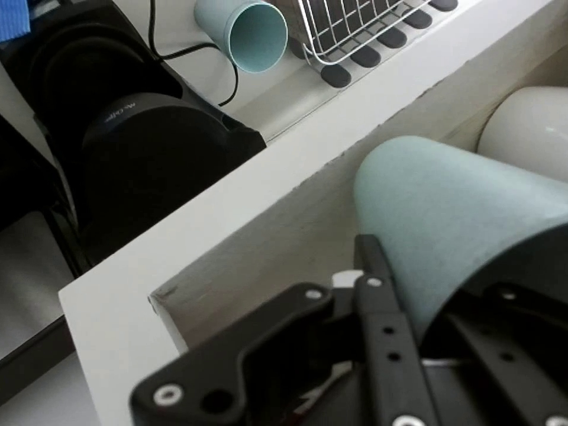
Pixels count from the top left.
Depth to pixel (129, 34), please. Use a full sentence. The camera depth at pixel (129, 34) is 0.578 m.
What's the camera depth reading for the light blue cup at (447, 207)? Use a full sentence. Along the camera's viewing axis, the light blue cup at (447, 207) is 0.133 m out.
